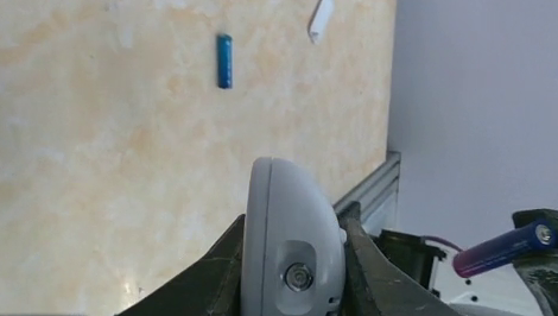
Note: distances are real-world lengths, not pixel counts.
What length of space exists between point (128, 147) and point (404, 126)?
2.133 ft

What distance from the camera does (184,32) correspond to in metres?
0.376

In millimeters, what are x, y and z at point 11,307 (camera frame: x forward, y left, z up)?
(287, 149, -83)

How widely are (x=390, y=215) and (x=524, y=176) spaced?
0.235 m

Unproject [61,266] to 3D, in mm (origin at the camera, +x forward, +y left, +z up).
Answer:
(313, 132, -66)

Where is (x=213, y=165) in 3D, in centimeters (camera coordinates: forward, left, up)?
(43.4, 5.5, -0.7)

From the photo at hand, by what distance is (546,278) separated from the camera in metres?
0.176

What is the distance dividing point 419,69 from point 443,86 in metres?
0.049

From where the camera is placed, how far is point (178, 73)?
37.8 cm

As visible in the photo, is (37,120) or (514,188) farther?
(514,188)

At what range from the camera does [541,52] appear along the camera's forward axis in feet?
2.491

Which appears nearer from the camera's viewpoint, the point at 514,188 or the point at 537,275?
the point at 537,275

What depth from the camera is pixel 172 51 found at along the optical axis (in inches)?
14.54

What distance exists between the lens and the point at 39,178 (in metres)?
0.291

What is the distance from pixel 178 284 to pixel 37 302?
0.248 metres

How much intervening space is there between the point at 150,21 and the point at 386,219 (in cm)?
66.5

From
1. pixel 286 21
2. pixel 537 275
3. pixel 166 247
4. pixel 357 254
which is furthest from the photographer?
pixel 286 21

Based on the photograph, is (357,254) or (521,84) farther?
(521,84)

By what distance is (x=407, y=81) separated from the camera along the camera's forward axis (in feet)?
2.891

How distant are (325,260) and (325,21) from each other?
515 mm

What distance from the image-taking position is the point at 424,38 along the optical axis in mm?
846

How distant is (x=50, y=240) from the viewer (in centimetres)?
30.3

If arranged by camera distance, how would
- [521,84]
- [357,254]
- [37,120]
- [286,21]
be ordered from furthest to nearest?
[521,84] > [286,21] > [37,120] > [357,254]
